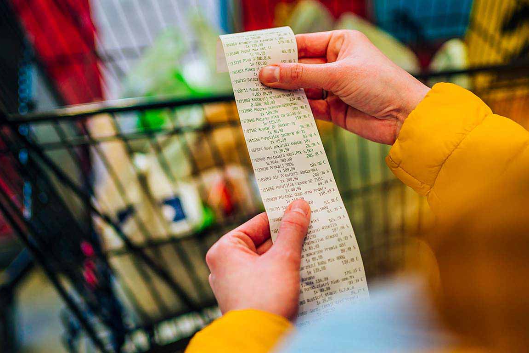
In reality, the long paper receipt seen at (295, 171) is 6.7 cm wide.
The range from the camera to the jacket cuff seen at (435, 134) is 44.2 cm.
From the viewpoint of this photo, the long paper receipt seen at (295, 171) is 43.2 cm away.
